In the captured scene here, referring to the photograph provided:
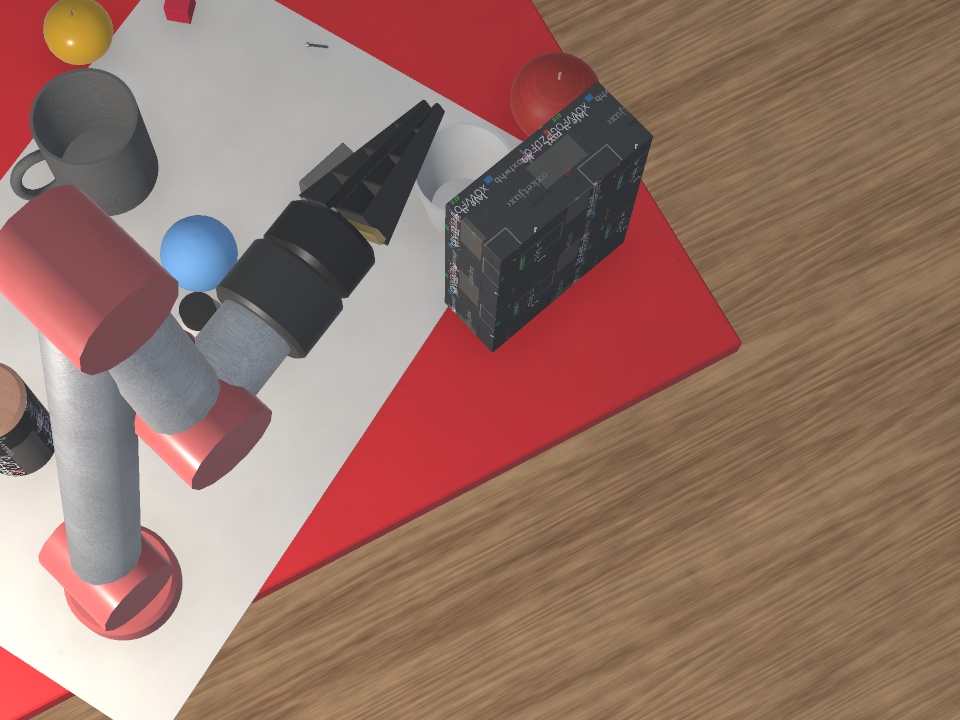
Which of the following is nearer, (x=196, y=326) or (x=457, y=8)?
(x=196, y=326)

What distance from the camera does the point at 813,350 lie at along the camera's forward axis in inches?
91.39

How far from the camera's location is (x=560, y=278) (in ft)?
4.694

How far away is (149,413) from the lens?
101.0cm

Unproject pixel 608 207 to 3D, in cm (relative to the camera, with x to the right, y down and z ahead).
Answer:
(10.5, -12.5, 136.1)

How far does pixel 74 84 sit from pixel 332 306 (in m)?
0.479

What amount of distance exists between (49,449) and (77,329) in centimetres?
56.8

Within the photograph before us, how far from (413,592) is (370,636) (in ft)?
0.264

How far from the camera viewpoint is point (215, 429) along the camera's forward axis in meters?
1.036

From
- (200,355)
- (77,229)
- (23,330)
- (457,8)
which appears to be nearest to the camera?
(77,229)

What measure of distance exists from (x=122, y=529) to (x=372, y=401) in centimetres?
32.2

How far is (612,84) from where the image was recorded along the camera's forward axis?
2442 mm

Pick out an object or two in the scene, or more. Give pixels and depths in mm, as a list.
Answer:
- ball (198, 252): 1417 mm

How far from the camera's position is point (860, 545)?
223.7cm

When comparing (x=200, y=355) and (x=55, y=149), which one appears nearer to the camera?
(x=200, y=355)

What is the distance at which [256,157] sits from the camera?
1516 mm

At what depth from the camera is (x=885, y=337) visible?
2330 mm

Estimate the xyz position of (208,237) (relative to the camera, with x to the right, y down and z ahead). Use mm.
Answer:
(-231, -104, 1421)
